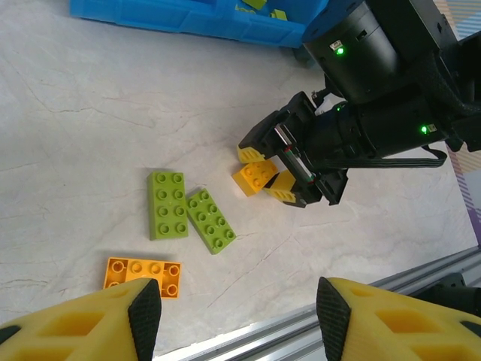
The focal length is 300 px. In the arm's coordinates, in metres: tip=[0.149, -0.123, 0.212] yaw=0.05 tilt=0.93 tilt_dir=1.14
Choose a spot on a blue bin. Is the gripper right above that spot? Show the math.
Blue bin: at (213, 18)
Spot straight below the gripper: (116, 289)
Gap right in the picture ≈ 0.056 m
Gap up in the picture ≈ 0.285 m
Picture right, in the arm's axes = (cos(yaw), sin(yaw)) = (cos(0.05), sin(0.05)) = (0.999, 0.050)
Picture up, in the arm's axes = (-sin(yaw), cos(yaw)) = (-0.050, 0.999)
Move = gap right × picture right + gap up × picture up = 0.056 × (0.999, 0.050) + 0.285 × (-0.050, 0.999) = (0.042, 0.288) m
Goal = tip + move = (0.149, -0.123) + (0.042, 0.288) = (0.191, 0.165) m
Distance to move = √(0.042² + 0.288²) = 0.291 m
Lined up (within 0.02 m)? 0.291 ≥ 0.02, so no
